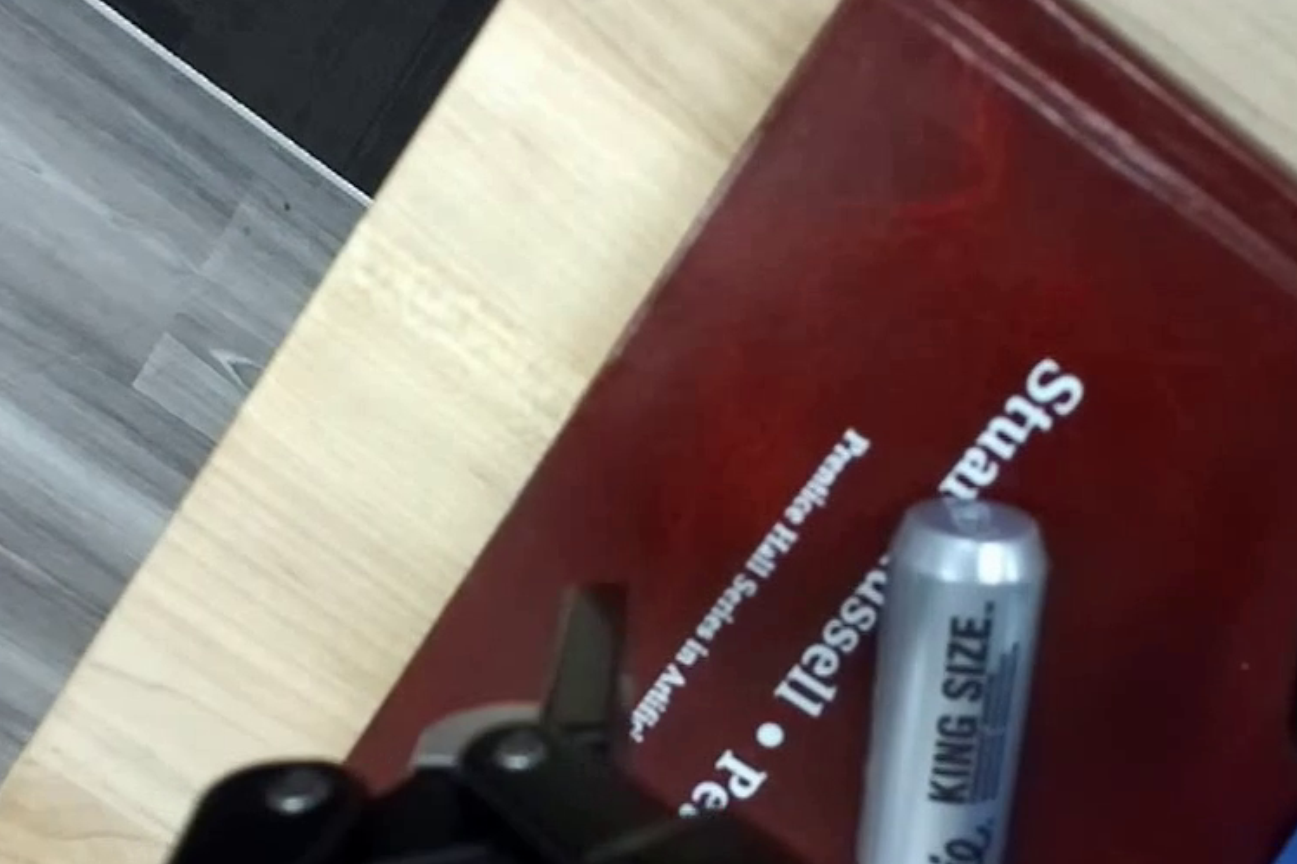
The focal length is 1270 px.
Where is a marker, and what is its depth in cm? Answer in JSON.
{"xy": [954, 708], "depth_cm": 16.6}
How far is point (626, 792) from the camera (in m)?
0.111
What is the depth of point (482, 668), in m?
0.191
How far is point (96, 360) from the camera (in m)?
1.134
